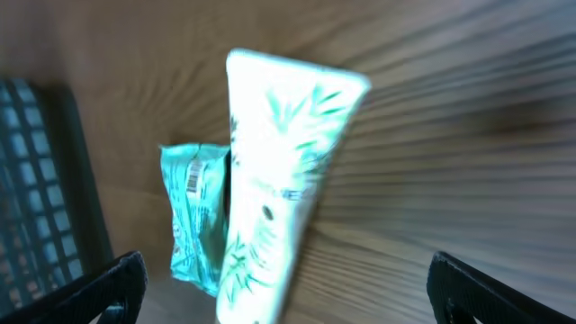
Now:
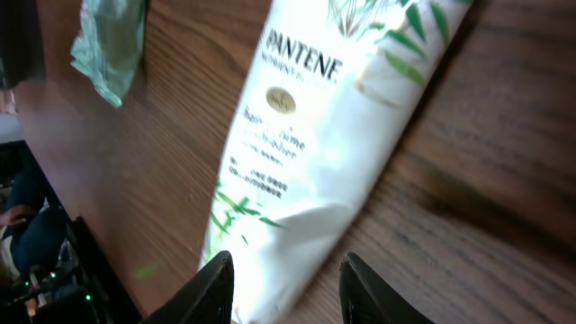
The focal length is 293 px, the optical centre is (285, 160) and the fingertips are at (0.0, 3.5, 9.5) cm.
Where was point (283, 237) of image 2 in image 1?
out of view
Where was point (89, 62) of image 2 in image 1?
[188, 269]
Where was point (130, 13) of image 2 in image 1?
[218, 220]
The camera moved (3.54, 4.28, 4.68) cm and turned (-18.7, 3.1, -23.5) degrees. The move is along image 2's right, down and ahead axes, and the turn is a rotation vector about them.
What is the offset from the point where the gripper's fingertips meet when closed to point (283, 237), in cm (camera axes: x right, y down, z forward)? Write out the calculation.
Same point in image 1: out of view, so can't triangulate
Estimated depth ~ 11.8 cm
Right of the camera = (x - centre x) * depth / focal length = (283 - 285) * 11.8 / 293 = -0.1 cm
Down from the camera = (y - centre y) * depth / focal length = (237 - 160) * 11.8 / 293 = 3.1 cm
From the fingertips = (right, down, depth) - fingertips = (-0.1, 3.1, 11.8) - (0.0, 3.5, 9.5) = (-0.1, -0.4, 2.3) cm
Is that point where the fingertips would close? no
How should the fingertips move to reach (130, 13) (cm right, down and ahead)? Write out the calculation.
Same point in image 1: (218, 220)
Lens distortion: small
Corrected for the turn = (218, 220) rotated by (18.7, -3.1, 23.5) degrees = (202, 91)
Parallax in y = 91 - 13 = 78 px
Pixels from centre = 91 - 160 = -69 px
Depth = (focal length * move down - pixels from centre * move ahead) / parallax = (293 * 4.28 - (-69) * 4.68) / 78 = (1254.04 - (-322.92)) / 78 = 1576.96 / 78 = 20.2 cm
Right of the camera ~ -10.8 cm
Down from the camera ~ -10.4 cm
From the fingertips = (right, down, depth) - fingertips = (-10.8, -10.4, 20.2) - (0.0, 3.5, 9.5) = (-10.8, -13.9, 10.7) cm
Is that point where the fingertips would close? no
